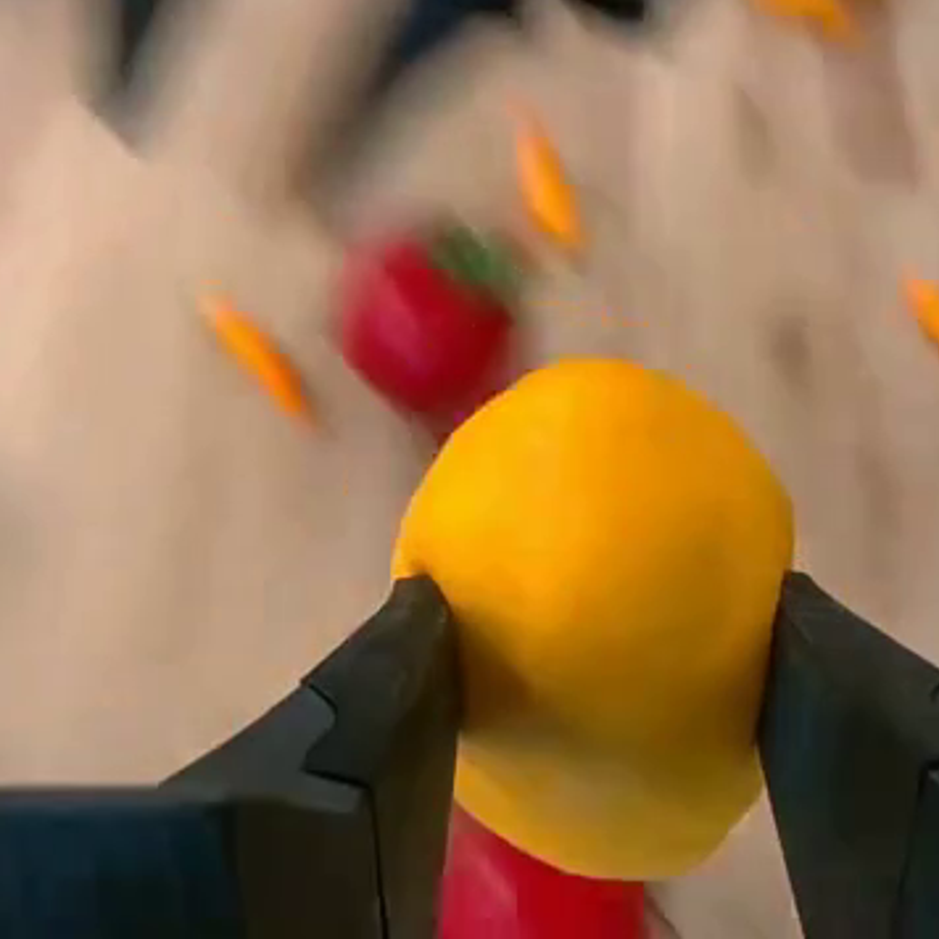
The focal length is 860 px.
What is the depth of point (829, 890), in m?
0.081
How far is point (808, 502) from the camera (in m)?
0.325
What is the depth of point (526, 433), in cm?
10.5
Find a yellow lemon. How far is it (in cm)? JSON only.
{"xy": [597, 528], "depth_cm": 9.6}
